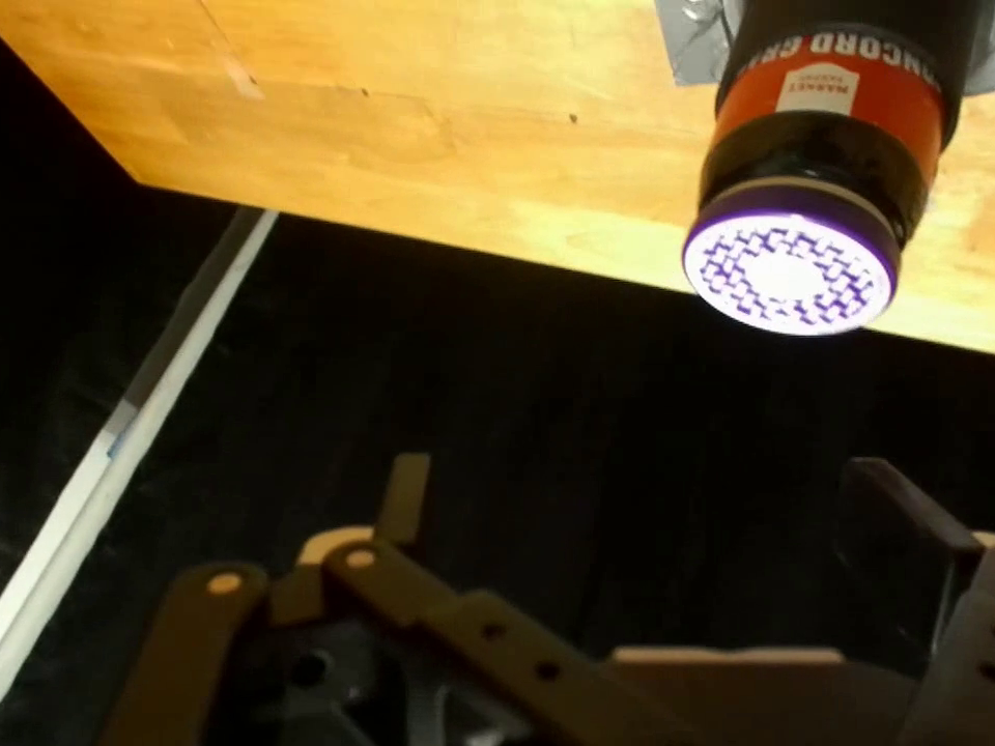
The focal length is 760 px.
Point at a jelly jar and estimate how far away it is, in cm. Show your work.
Location: (822, 136)
Endpoints: (714, 131), (935, 179)
Apparent span = √((935 − 714)² + (179 − 131)²) = 226 px
Actual span ≈ 6.9 cm
Depth = focal length × actual span ÷ apparent span = 760 × 6.9 ÷ 226 = 23.2 cm
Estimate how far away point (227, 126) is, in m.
0.555
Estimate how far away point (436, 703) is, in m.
0.094
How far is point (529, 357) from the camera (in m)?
0.824
